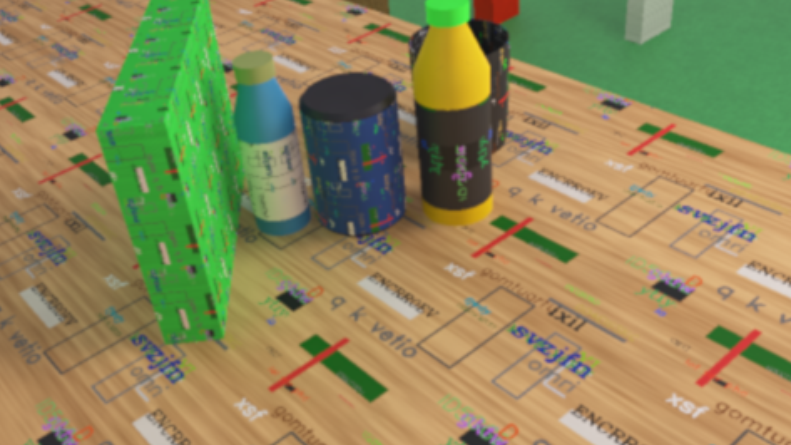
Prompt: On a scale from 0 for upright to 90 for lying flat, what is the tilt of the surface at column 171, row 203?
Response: around 0 degrees

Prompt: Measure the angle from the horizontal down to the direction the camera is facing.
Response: around 36 degrees

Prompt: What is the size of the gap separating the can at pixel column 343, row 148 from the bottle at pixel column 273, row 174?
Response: around 0.5 cm

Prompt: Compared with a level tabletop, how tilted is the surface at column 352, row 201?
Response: around 90 degrees

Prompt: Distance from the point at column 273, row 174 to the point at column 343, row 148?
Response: around 6.5 cm

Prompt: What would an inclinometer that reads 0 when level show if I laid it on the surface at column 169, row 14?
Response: around 0 degrees

